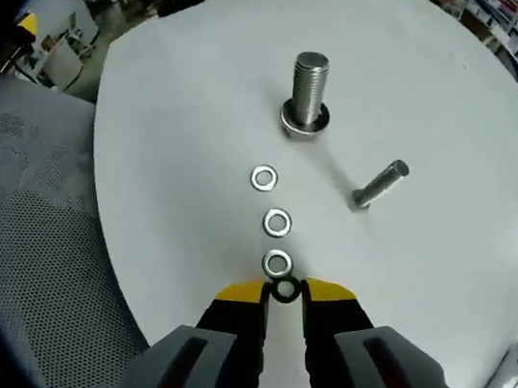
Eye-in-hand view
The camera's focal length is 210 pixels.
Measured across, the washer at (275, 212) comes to 0.018 metres.
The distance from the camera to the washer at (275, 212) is 0.138 metres.
